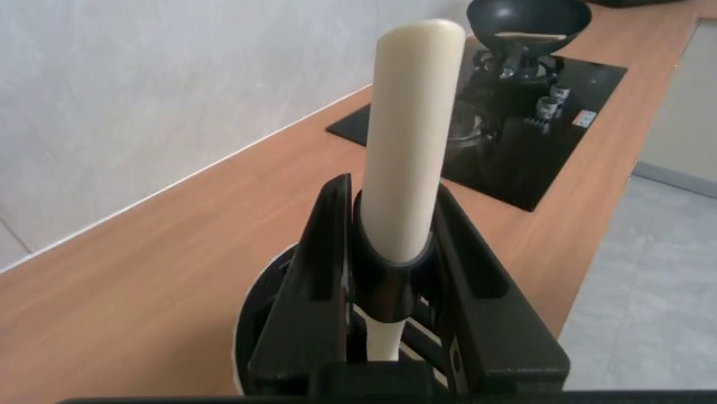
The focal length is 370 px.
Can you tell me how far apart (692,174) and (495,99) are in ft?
4.664

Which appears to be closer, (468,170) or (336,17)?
(468,170)

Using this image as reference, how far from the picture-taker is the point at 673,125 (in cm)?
153.2

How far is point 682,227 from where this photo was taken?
157.3 centimetres

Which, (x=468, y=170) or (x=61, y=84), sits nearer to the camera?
(x=61, y=84)

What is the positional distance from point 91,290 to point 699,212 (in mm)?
2216

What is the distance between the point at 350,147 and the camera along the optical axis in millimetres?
726

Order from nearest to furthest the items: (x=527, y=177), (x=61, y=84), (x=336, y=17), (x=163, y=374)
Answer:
(x=163, y=374) → (x=61, y=84) → (x=527, y=177) → (x=336, y=17)

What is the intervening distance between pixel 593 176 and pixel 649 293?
1102 mm

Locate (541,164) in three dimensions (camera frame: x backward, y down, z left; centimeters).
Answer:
(-62.7, -7.6, -31.8)

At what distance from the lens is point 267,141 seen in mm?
761

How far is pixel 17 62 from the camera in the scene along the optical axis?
424 mm

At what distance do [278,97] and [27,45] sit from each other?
1.323 feet

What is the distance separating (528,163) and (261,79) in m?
0.515

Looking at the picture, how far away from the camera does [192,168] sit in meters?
0.659

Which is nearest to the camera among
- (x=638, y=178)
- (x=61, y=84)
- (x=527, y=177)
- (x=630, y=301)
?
(x=61, y=84)

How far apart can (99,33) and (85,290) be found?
33.0cm

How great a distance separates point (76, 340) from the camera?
0.394m

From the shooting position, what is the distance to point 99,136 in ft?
1.712

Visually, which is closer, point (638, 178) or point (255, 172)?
point (255, 172)

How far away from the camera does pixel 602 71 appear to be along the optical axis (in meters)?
0.909

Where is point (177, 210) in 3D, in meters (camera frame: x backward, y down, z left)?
(-0.567, 0.003, 0.278)

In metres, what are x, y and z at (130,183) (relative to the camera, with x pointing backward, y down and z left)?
(-0.584, -0.040, 0.363)
